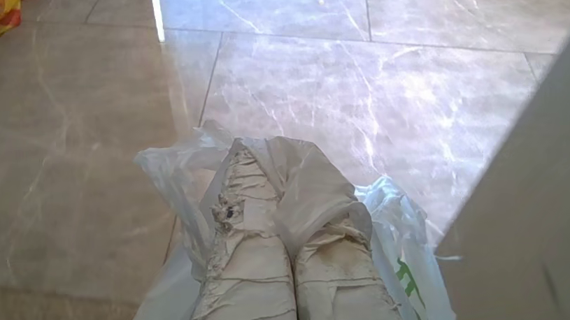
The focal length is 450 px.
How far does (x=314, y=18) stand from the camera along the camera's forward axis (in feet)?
4.535

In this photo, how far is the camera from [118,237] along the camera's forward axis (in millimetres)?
833

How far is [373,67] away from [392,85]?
3.24 inches

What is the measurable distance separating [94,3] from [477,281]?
136.0cm

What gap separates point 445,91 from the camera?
1196 millimetres

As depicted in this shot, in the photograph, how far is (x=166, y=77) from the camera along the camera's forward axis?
115.8 cm

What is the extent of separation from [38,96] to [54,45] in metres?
0.217

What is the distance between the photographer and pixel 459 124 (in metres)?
1.119

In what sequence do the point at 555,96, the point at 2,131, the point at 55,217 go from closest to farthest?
the point at 555,96
the point at 55,217
the point at 2,131

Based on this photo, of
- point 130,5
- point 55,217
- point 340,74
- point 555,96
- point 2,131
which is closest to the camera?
point 555,96

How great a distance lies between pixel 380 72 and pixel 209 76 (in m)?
0.449

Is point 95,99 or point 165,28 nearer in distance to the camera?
point 95,99

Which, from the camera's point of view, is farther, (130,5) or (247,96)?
(130,5)

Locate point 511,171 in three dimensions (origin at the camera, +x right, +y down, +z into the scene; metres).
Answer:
(0.185, 0.010, 0.394)

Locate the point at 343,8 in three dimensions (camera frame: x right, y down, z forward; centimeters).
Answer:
(17.0, -45.9, 142.7)

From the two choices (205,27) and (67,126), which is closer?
(67,126)

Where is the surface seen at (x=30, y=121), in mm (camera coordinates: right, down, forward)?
(-605, -91, 1021)

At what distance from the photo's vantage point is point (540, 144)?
35.5 centimetres

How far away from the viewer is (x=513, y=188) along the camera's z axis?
15.26 inches

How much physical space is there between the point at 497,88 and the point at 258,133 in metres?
0.632

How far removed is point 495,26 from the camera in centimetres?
141.5

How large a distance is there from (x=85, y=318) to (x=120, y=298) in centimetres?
6.5

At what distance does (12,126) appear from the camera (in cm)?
101.0
